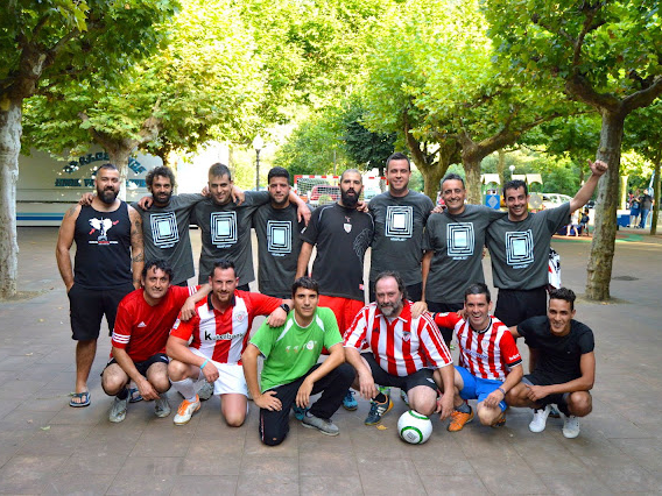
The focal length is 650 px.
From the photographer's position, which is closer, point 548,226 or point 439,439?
point 439,439

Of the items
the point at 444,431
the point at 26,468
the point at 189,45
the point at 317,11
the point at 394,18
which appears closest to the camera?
the point at 26,468

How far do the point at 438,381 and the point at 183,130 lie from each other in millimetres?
16775

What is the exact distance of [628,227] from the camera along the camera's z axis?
3017 centimetres

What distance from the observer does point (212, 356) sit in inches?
208

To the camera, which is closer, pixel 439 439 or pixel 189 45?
pixel 439 439

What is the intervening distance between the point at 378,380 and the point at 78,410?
8.01 feet

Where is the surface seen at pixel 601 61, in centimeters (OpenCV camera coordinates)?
(380, -263, 920)

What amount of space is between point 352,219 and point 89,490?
310 centimetres

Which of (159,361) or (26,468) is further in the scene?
(159,361)

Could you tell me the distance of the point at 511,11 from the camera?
923cm

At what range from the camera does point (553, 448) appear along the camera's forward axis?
4.66m

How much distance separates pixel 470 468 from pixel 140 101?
1578 cm

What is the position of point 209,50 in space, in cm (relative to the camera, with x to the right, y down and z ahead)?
(-354, -573, 1884)

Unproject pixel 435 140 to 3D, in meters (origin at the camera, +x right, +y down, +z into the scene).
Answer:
(3.12, -3.22, 19.50)

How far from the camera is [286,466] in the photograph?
4305mm

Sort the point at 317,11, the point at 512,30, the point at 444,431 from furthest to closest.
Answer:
the point at 317,11
the point at 512,30
the point at 444,431

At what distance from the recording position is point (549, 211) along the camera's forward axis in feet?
19.2

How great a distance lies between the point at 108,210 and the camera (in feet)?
18.0

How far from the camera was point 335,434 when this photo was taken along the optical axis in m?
4.88

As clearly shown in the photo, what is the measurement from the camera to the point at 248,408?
540cm

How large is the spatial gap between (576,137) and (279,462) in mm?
18381

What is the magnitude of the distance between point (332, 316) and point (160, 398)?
151cm
